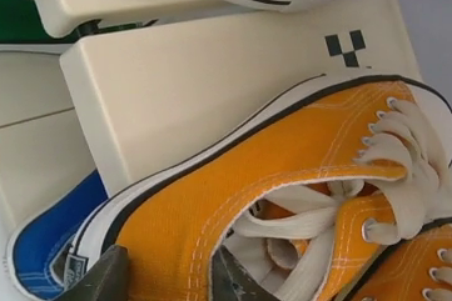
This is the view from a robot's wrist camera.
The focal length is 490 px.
Moving straight along its axis, the tool tip reaches the level of the sneaker at (347, 149) after 2.2 inches.
Measured left/right from the fingertips, the sneaker at (347, 149) sits 2.7 inches to the right.
